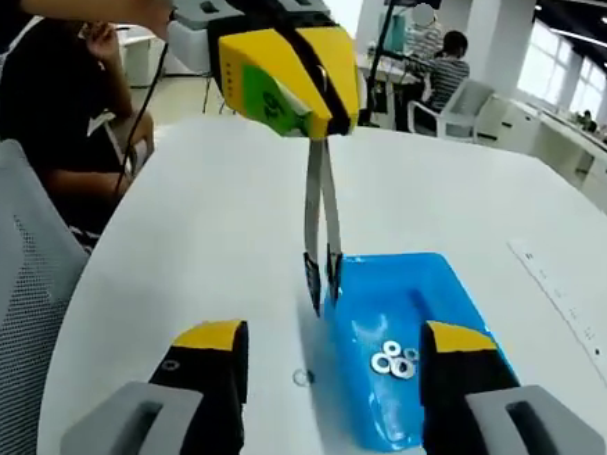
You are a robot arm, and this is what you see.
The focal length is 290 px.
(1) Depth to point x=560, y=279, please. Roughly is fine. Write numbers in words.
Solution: thirty-two centimetres
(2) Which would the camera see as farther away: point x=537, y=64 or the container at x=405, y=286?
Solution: point x=537, y=64
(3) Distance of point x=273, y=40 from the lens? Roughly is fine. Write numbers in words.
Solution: eight centimetres
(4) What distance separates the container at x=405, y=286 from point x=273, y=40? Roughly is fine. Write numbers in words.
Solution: twenty-seven centimetres
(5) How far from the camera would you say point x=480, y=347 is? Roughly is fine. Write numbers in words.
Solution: eight centimetres
